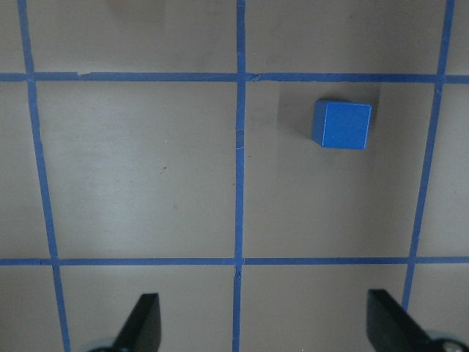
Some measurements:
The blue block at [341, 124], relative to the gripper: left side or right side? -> right
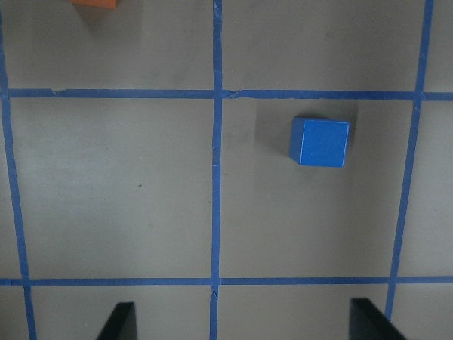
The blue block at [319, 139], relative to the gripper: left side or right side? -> right
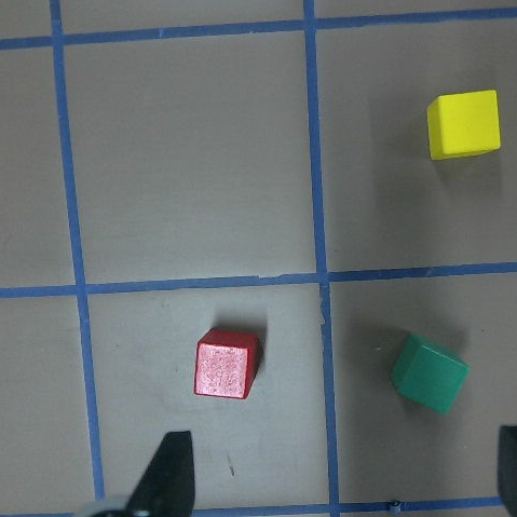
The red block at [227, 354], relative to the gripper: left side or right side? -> left
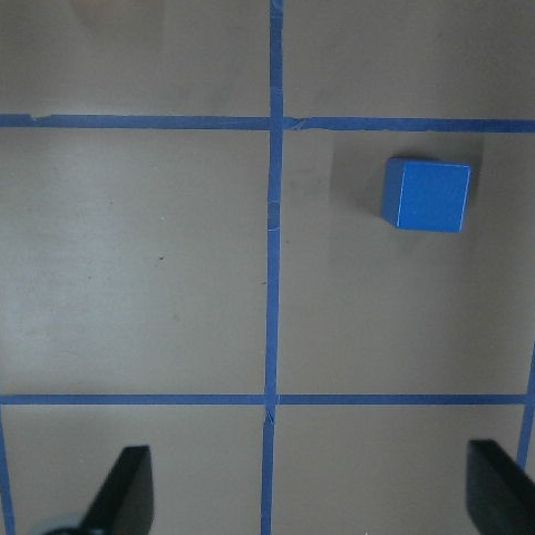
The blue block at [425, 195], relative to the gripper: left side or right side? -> right
